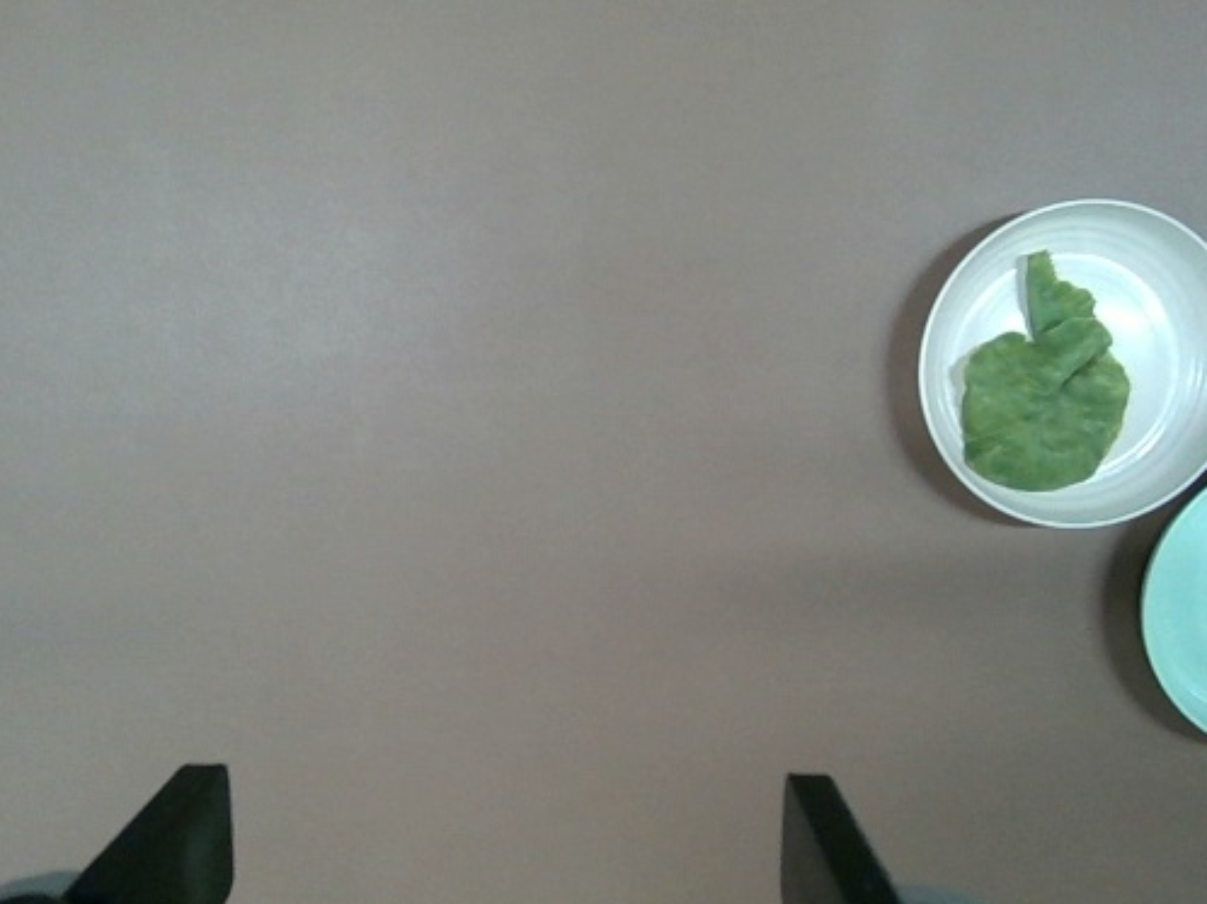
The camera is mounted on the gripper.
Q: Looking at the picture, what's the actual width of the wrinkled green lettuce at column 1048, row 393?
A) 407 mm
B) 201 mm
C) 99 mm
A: C) 99 mm
